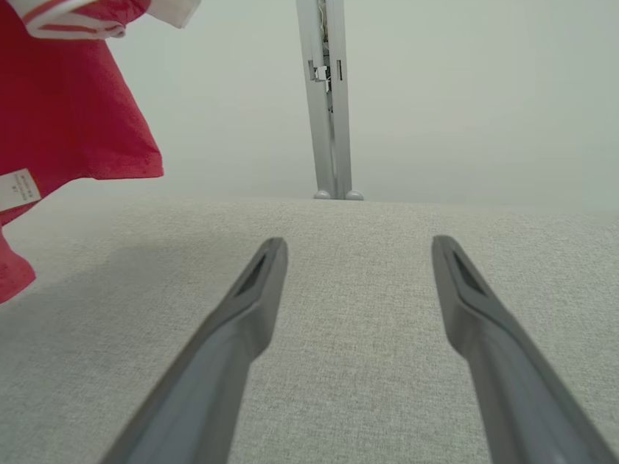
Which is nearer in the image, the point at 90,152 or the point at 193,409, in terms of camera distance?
the point at 193,409

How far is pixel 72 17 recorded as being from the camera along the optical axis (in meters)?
0.209

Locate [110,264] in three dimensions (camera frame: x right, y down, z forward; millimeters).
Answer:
(-192, 32, 370)

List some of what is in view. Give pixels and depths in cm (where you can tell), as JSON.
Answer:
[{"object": "metal post", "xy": [325, 73], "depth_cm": 67.4}, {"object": "small white label", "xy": [13, 190]}, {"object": "pale wall", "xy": [538, 65], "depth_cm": 56.6}]

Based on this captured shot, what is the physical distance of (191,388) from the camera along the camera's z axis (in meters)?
0.066

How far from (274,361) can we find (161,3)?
241 millimetres

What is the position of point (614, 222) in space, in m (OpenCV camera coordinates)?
(0.328, -0.010, 0.354)

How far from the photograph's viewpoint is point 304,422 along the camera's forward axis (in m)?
0.210

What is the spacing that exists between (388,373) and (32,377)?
24.2cm

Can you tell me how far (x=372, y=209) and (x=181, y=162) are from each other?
23.16 inches

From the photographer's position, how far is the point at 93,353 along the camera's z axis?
27.5cm

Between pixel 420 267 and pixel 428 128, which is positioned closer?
pixel 420 267

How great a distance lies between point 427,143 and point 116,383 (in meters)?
0.626

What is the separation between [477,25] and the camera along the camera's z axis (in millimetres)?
564

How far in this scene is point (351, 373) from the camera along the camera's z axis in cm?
23.1

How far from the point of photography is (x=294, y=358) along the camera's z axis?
247 millimetres

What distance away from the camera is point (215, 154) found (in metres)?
0.829

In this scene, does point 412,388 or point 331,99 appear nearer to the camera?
point 412,388
